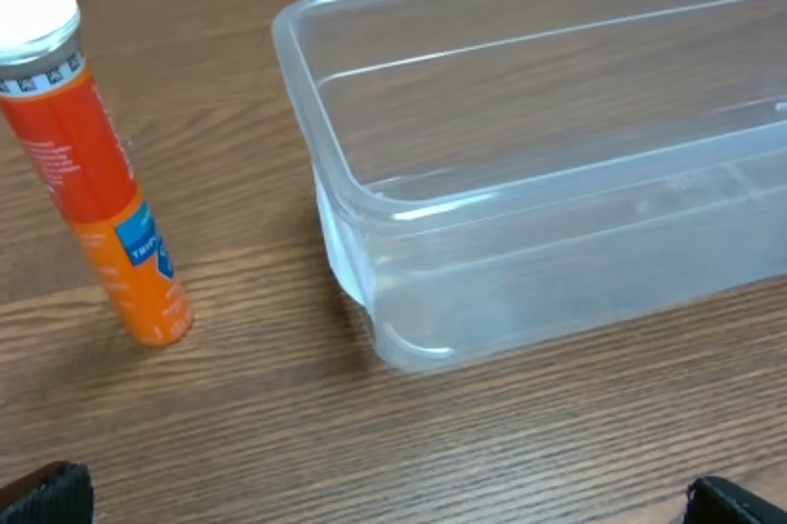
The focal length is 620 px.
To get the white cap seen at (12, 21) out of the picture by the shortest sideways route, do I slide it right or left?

Left.

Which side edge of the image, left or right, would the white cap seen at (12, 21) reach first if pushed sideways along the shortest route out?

Left.

